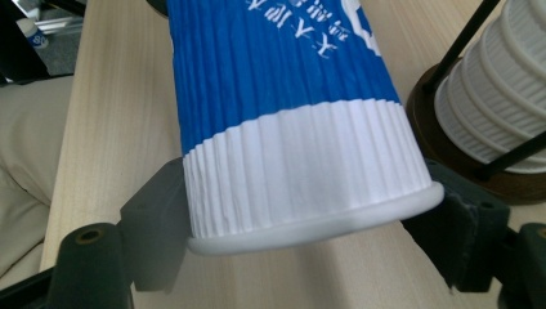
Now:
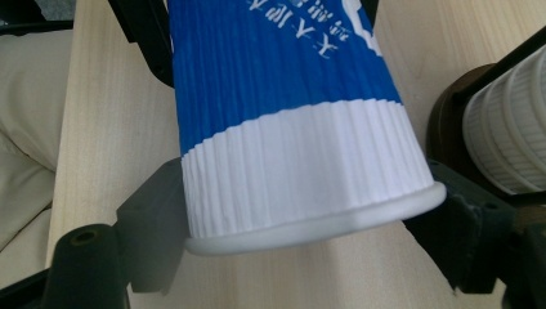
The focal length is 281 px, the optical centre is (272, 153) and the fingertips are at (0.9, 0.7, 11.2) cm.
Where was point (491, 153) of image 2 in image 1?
[463, 128]
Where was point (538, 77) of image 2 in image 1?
[486, 55]
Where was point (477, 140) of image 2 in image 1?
[449, 120]
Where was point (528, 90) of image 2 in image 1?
[482, 67]
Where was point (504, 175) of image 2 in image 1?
[479, 146]
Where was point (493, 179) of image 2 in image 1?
[471, 152]
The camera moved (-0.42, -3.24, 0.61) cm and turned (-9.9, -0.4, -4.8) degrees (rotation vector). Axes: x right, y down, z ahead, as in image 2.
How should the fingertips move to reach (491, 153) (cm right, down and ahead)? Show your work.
In image 1: (463, 128)
Lens distortion: small
Corrected for the turn = (463, 128) rotated by (9.9, 0.4, 4.8) degrees = (474, 95)
Disparity in y = 95 - 153 = -58 px
Pixels from centre = 95 - 153 = -58 px
Depth = (focal length × move down - pixels from centre × move ahead) / disparity = (281 × (-3.24) - (-58) × 0.61) / (-58) = (-910.44 - (-35.38)) / (-58) = -875.06 / (-58) = 15.1 cm
Right of the camera = (x - centre x) × depth / focal length = (491 - 272) × 15.1 / 281 = 11.8 cm
Down from the camera = (y - centre y) × depth / focal length = (153 - 153) × 15.1 / 281 = 0.0 cm
Offset = (right, down, depth) - fingertips = (11.8, 0.0, 15.1) - (0.9, 0.7, 11.2) = (10.9, -0.7, 3.9) cm
Between the fingers? no
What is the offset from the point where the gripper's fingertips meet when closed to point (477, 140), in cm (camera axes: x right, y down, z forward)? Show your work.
In image 1: (449, 120)
Lens distortion: small
Corrected for the turn = (449, 120) rotated by (9.9, 0.4, 4.8) degrees = (462, 85)
Disparity in y = 85 - 140 = -55 px
Pixels from centre = 85 - 153 = -68 px
Depth = (focal length × move down - pixels from centre × move ahead) / disparity = (281 × (-3.24) - (-68) × 0.61) / (-55) = (-910.44 - (-41.48)) / (-55) = -868.96 / (-55) = 15.8 cm
Right of the camera = (x - centre x) × depth / focal length = (477 - 272) × 15.8 / 281 = 11.5 cm
Down from the camera = (y - centre y) × depth / focal length = (140 - 153) × 15.8 / 281 = -0.7 cm
Offset = (right, down, depth) - fingertips = (11.5, -0.7, 15.8) - (0.9, 0.7, 11.2) = (10.6, -1.4, 4.6) cm
Between the fingers? no
